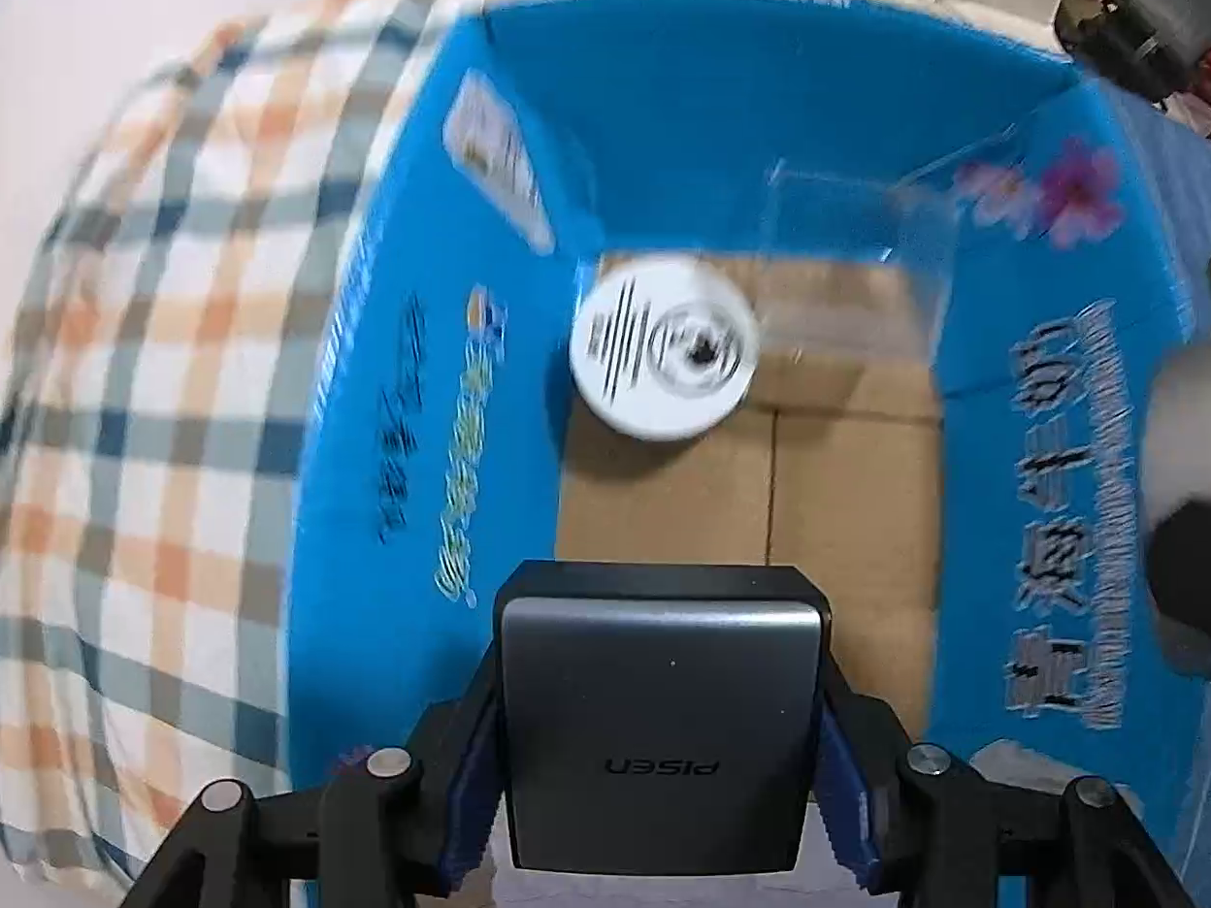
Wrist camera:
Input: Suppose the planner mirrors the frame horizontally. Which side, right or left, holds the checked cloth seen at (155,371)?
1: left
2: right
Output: 2
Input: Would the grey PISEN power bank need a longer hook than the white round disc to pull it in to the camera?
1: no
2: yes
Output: 1
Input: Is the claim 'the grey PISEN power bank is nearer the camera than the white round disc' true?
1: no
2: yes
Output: 2
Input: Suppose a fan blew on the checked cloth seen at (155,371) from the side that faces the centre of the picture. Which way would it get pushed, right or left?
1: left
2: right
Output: 1
